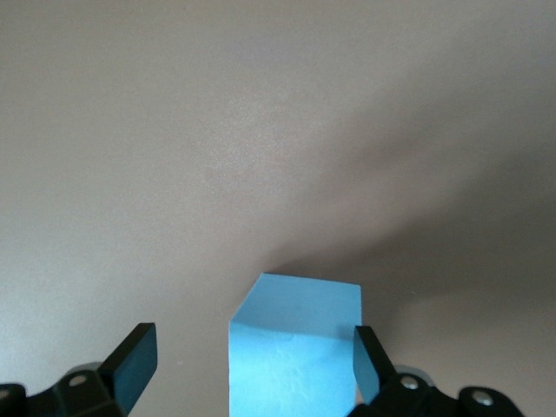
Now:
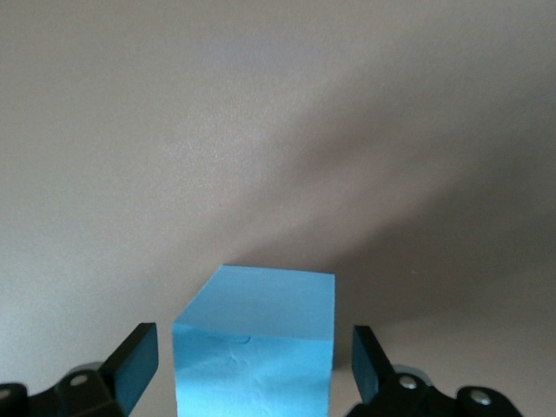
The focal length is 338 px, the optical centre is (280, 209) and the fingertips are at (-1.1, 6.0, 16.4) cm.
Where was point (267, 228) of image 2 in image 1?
[299, 240]
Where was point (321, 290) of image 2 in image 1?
[349, 298]
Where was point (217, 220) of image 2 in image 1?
[252, 230]
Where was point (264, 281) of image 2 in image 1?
[298, 288]
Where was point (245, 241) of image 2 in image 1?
[280, 252]
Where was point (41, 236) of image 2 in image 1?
[83, 240]
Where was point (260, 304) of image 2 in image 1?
[296, 308]
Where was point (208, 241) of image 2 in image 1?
[246, 250]
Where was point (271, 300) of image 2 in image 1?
[305, 305]
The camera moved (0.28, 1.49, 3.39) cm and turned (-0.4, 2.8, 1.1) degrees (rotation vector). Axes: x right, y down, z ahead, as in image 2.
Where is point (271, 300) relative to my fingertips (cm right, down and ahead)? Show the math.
Match in image 1: (305, 305)
Lens distortion: too large to triangulate
Estimated depth ≈ 14.5 cm
Right of the camera = (x − centre x) × depth ÷ focal length = (271 − 280) × 14.5 ÷ 338 = -0.4 cm
Down from the camera = (y − centre y) × depth ÷ focal length = (300 − 209) × 14.5 ÷ 338 = 3.9 cm
Offset = (right, down, depth) − fingertips = (-0.4, 3.9, 14.5) − (-1.1, 6.0, 16.4) = (0.7, -2.1, -1.9) cm
Would closing now pinch that exact spot? no
